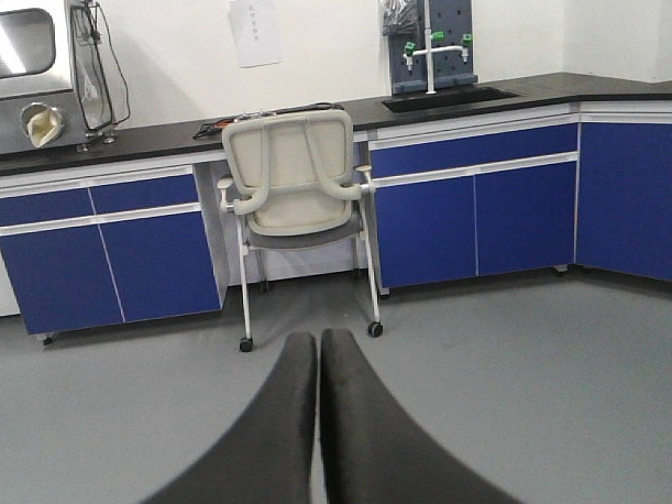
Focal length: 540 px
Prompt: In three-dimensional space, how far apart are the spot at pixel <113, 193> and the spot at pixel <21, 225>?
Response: About 36 cm.

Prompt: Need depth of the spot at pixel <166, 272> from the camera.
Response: About 211 cm.

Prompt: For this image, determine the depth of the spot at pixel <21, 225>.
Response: About 199 cm.

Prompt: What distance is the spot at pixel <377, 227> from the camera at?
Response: About 212 cm.

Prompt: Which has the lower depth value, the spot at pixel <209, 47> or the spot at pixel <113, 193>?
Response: The spot at pixel <113, 193>.

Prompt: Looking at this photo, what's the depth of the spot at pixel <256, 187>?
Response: About 185 cm.

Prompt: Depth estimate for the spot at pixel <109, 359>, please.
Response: About 207 cm.

